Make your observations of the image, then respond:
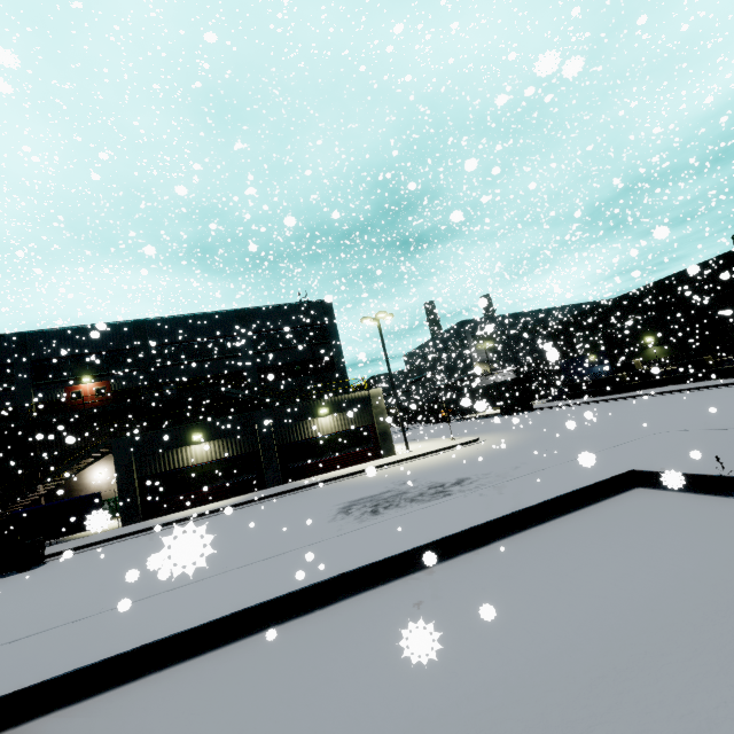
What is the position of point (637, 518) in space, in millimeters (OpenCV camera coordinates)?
(5735, 3227, 7793)

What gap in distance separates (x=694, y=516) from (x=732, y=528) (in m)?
0.78

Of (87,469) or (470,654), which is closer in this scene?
(470,654)

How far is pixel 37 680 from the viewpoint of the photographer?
568 cm

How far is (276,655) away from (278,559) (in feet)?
10.6

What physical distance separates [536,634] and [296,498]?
15242 mm

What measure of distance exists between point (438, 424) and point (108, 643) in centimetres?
5149

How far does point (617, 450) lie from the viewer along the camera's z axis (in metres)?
12.3

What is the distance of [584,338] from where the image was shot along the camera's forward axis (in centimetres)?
5069

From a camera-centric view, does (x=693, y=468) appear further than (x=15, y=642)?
Yes

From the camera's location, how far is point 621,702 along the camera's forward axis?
3.58 m

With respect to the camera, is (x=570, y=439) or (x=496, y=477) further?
(x=570, y=439)

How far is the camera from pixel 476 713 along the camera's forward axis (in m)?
3.89

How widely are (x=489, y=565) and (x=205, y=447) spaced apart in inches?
350

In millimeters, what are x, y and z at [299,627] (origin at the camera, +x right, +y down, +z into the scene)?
(-1175, 4568, 6426)

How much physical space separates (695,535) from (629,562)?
5.19 feet

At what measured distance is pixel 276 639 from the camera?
623 cm

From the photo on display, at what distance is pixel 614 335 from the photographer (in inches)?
1469

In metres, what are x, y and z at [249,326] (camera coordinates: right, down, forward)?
(-10.58, -3.66, 33.03)

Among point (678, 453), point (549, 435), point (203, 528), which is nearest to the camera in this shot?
point (203, 528)

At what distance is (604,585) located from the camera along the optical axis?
18.6 feet

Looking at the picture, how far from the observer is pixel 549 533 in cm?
802

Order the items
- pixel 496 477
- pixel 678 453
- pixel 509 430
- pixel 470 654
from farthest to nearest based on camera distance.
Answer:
pixel 509 430
pixel 496 477
pixel 678 453
pixel 470 654
